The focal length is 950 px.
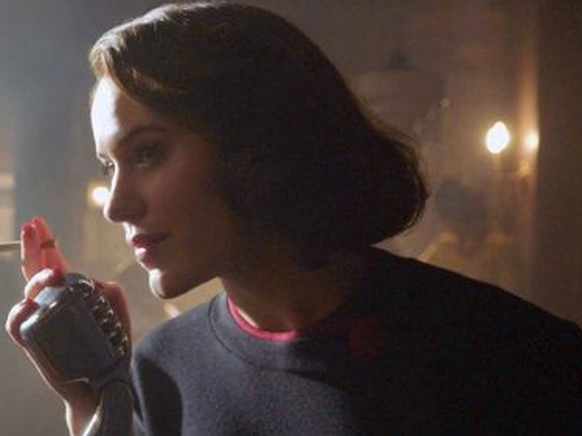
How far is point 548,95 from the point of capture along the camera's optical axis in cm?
212

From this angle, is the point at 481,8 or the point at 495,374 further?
the point at 481,8

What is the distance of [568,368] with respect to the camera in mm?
842

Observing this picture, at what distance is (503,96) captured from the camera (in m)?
2.16

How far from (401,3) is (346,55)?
0.55 feet

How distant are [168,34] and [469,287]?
36 cm

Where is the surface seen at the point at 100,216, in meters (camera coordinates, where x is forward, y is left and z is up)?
(2.18, 0.44, 0.00)

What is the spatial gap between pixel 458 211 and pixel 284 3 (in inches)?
24.1

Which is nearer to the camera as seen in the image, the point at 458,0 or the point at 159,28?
the point at 159,28

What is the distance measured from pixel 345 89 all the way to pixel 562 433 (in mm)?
371

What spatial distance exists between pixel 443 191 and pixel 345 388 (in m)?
1.29

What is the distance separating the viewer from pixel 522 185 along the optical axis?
2142 mm

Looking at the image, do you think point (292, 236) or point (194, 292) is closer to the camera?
point (292, 236)

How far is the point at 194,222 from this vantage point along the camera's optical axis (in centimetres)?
87

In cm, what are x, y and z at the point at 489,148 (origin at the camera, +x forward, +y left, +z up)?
(216, -44, 15)

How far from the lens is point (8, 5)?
2.19 m

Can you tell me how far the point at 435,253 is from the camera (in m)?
2.04

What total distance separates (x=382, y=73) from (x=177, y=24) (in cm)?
135

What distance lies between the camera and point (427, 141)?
7.06 ft

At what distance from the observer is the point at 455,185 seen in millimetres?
2124

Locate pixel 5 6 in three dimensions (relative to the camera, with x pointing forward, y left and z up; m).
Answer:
(2.19, 0.67, 0.49)
